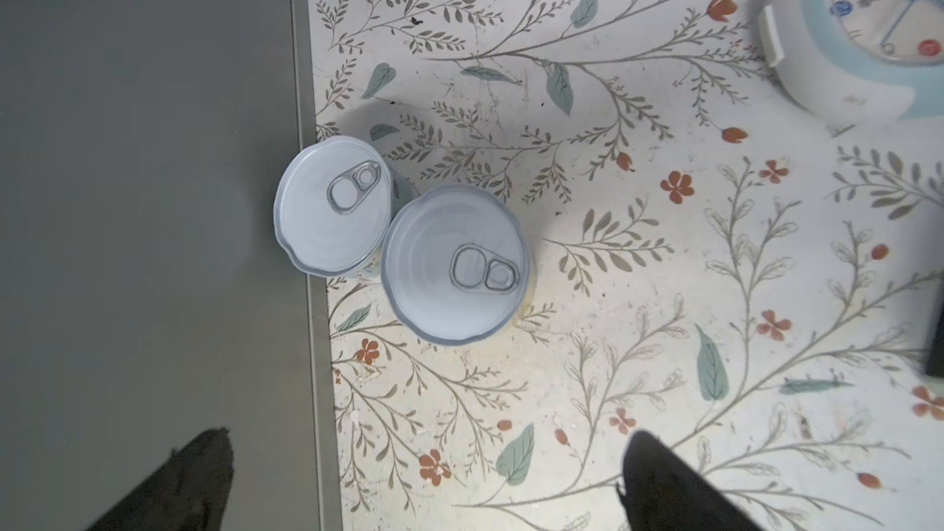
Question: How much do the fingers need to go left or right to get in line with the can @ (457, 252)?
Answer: About 1.7 centimetres right, I think.

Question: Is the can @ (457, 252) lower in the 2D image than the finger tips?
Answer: No.

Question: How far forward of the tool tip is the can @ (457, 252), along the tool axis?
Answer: I'd say 10.8 centimetres.

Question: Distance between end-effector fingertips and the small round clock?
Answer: Roughly 27.7 centimetres.

